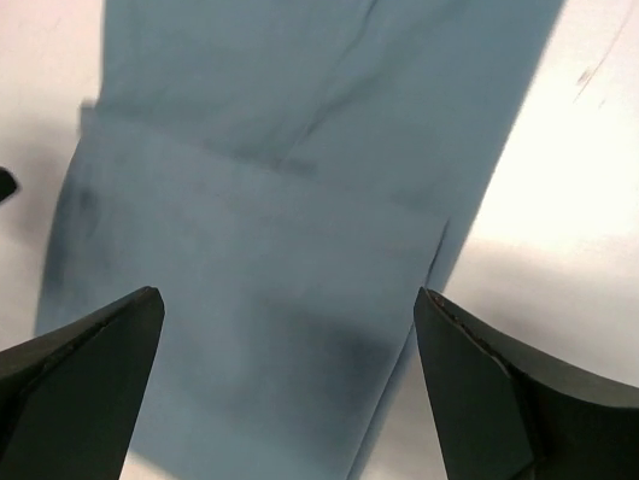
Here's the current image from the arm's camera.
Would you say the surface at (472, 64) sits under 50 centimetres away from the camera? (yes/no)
yes
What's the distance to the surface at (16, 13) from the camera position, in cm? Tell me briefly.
Looking through the camera, the surface at (16, 13) is about 35.7 centimetres away.
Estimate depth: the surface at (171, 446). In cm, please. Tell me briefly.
The distance from the camera to the surface at (171, 446) is 31.1 centimetres.
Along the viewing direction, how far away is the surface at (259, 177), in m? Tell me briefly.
The distance between the lens and the surface at (259, 177) is 0.284 metres.
